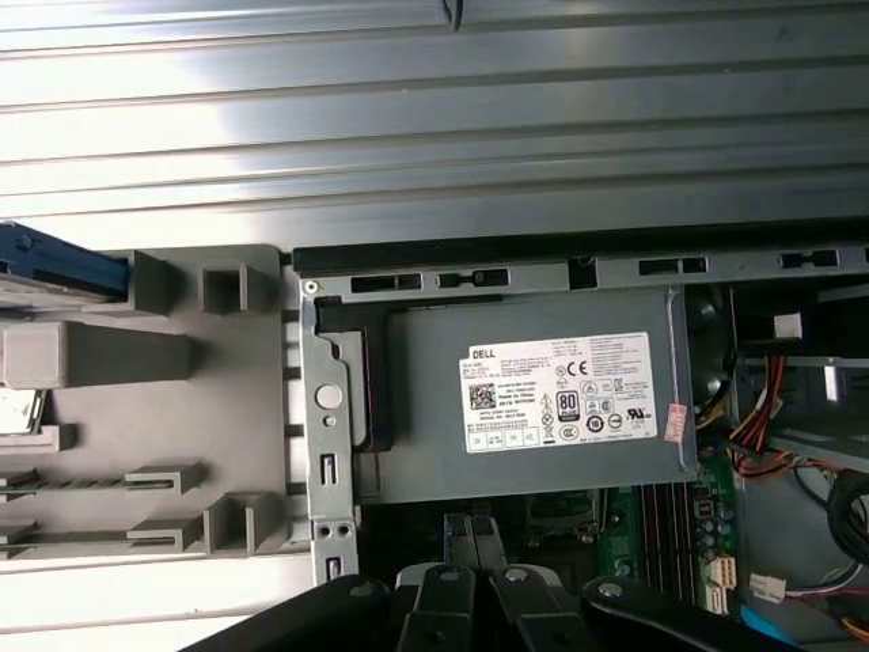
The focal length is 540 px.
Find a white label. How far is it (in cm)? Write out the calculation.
Position in the image: (577, 390)
Edge pixels: (463, 400), (651, 384)
Size in the image = √((651 − 463)² + (400 − 384)²) = 189 px
Real size ≈ 7.6 cm
Depth = focal length × real size ÷ size in the image = 540 × 7.6 ÷ 189 = 21.7 cm
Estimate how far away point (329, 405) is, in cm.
20.2
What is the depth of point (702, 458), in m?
0.356
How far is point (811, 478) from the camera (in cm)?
36.7
